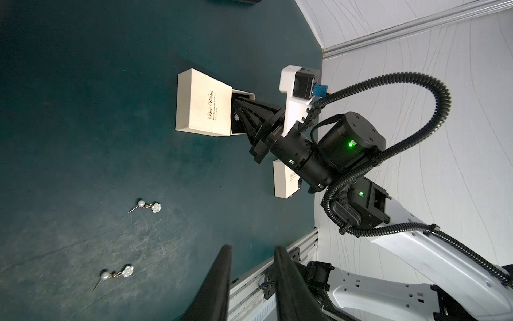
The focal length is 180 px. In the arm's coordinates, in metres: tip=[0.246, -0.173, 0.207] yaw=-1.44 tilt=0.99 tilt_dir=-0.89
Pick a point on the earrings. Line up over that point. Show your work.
Earrings: pixel (142, 204)
Going straight down, the gripper lands at: (124, 198)
Error right in the picture ≈ 0.019 m
Error up in the picture ≈ -0.011 m
Picture right, in the arm's axes = (cos(yaw), sin(yaw)) = (cos(-1.44), sin(-1.44)) = (0.130, -0.991)
Picture up, in the arm's axes = (-sin(yaw), cos(yaw)) = (0.991, 0.130)
Move = error right × picture right + error up × picture up = 0.019 × (0.130, -0.991) + (-0.011) × (0.991, 0.130) = (-0.008, -0.020) m
New position = tip + move = (0.246, -0.173) + (-0.008, -0.020) = (0.238, -0.193) m
Distance to move = √((-0.008)² + (-0.020)²) = 0.022 m
Lined up before the move (within 0.02 m)? 0.022 ≥ 0.02, so no
